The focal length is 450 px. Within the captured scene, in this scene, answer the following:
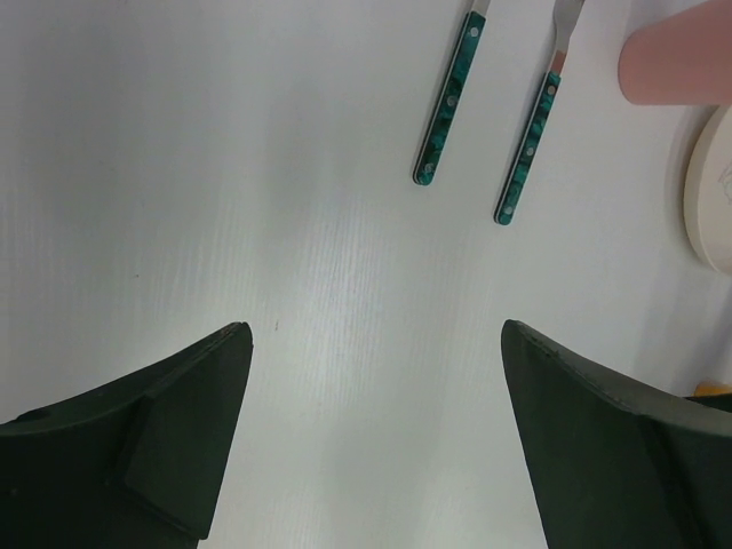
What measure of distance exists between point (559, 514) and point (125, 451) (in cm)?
9.2

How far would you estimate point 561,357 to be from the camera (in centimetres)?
10.6

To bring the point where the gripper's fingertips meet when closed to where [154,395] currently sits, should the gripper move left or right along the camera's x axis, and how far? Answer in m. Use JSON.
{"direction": "left", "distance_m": 0.043}

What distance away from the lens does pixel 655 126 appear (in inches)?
15.67

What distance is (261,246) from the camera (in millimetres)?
269

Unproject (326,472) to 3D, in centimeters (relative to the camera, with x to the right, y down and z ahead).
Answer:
(-3.3, 14.3, 32.2)

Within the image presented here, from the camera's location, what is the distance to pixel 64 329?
23.4 cm

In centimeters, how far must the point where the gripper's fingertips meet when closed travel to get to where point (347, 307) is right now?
15.3

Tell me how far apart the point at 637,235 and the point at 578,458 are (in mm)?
393

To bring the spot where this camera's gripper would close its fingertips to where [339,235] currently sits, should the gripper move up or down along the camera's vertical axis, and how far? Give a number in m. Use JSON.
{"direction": "up", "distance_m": 0.045}

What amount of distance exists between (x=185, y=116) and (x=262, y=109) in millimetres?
42

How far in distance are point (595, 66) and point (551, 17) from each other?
5.9 cm

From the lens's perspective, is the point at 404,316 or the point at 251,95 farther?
the point at 404,316

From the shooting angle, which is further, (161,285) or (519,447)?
(519,447)

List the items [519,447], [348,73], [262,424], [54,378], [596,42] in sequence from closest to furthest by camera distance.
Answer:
[54,378]
[348,73]
[262,424]
[596,42]
[519,447]

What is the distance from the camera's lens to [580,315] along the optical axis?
0.404 meters

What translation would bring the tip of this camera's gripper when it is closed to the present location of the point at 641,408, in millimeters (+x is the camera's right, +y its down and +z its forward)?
(45, 4, -74)

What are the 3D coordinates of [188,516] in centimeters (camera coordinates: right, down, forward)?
(-4.2, 5.5, 10.0)

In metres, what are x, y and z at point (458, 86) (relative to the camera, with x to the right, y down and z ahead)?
(0.058, -0.126, 0.297)

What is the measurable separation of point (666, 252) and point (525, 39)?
264 millimetres

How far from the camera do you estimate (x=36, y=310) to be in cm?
22.6

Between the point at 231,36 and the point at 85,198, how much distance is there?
115mm

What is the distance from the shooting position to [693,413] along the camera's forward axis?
0.072m

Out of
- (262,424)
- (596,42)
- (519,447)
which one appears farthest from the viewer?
(519,447)

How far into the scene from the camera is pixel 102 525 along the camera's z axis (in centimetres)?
7.2

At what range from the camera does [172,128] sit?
0.236 metres

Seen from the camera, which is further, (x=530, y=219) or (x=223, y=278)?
(x=530, y=219)
